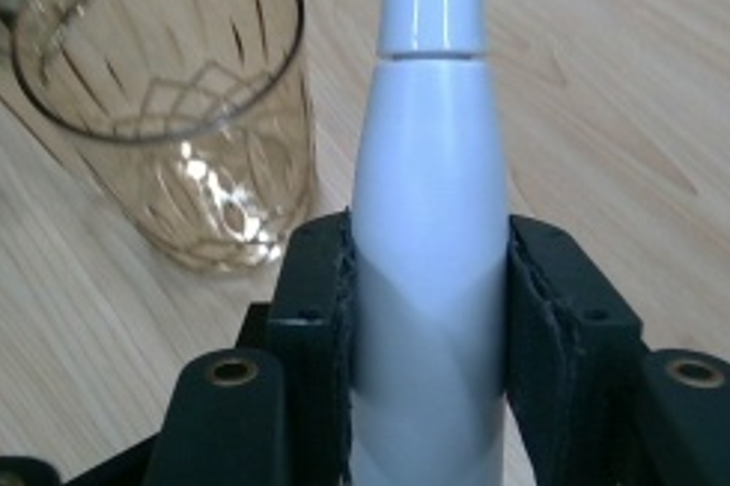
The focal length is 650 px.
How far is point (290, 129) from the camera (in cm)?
20.1
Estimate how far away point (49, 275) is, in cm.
24.9
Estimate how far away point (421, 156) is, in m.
0.09
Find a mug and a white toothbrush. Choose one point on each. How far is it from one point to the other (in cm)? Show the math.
Mug: at (174, 93), depth ≈ 24.1 cm
White toothbrush: at (430, 228), depth ≈ 8.7 cm
Difference across the image ≈ 9.5 cm
Depth difference = 24.1 - 8.7 = 15.4 cm
Straight-line distance = √(difference across the image² + depth difference²) = √(9.5² + 15.4²) = 18.1 cm
